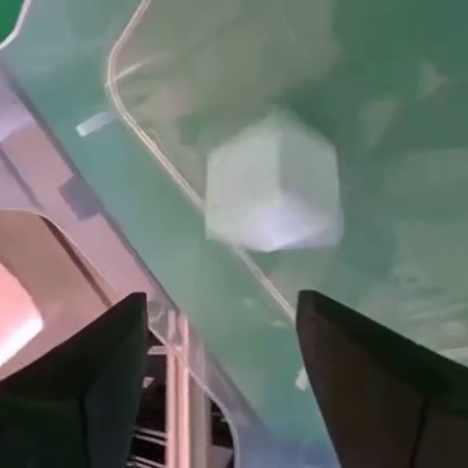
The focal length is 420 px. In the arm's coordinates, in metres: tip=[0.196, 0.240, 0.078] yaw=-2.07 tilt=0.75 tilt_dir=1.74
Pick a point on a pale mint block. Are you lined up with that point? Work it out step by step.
Pale mint block: pixel (284, 202)
Going straight down, the gripper lands at: (291, 220)
Offset right in the picture ≈ -0.004 m
Offset up in the picture ≈ 0.006 m
Picture right, in the arm's axes = (cos(yaw), sin(yaw)) = (cos(-2.07), sin(-2.07)) = (-0.479, -0.878)
Picture up, in the arm's axes = (-sin(yaw), cos(yaw)) = (0.878, -0.479)
Move = offset right * picture right + offset up * picture up = -0.004 * (-0.479, -0.878) + 0.006 * (0.878, -0.479) = (0.007, 0.001) m
New position = tip + move = (0.196, 0.240) + (0.007, 0.001) = (0.203, 0.241) m
Length of the move = sqrt(0.007^2 + 0.001^2) = 0.007 m
Lined up (within 0.02 m)? 0.007 < 0.02, so yes
